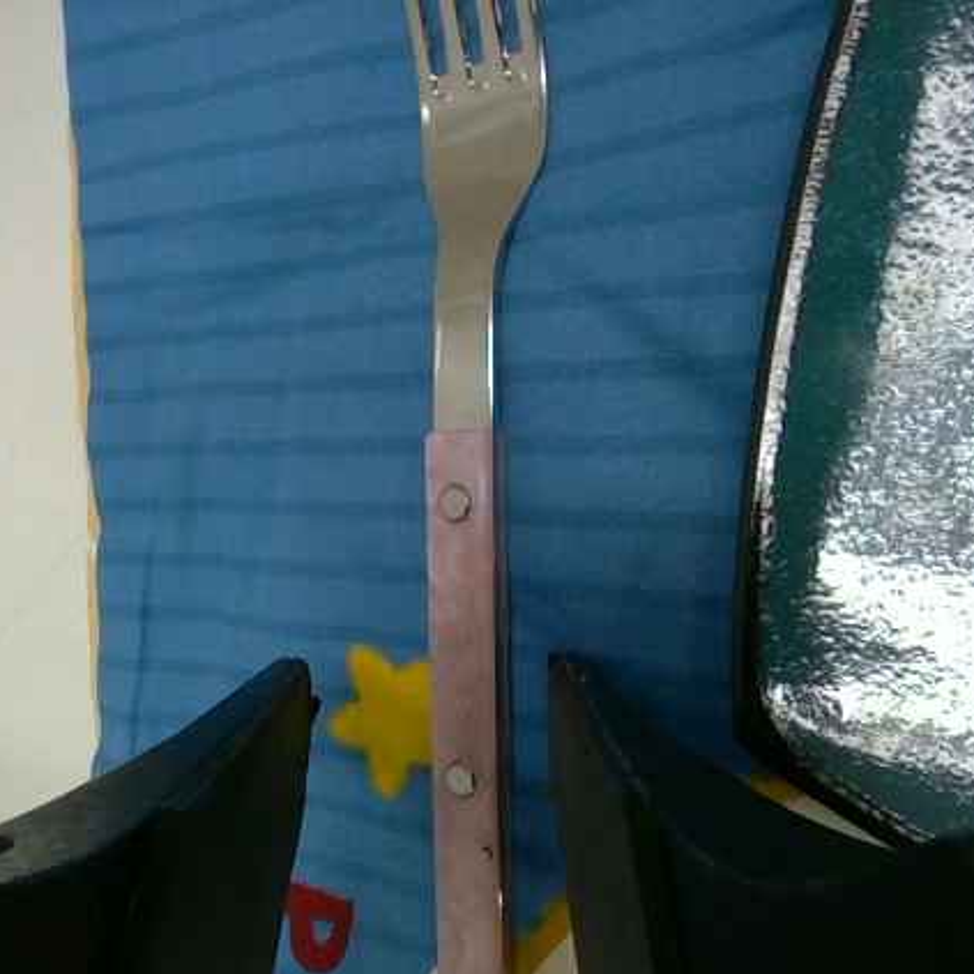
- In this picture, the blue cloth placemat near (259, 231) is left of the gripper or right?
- Left
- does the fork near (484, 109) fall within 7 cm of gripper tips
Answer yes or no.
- No
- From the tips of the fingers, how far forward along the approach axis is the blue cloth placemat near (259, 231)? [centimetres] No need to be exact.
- 8 cm
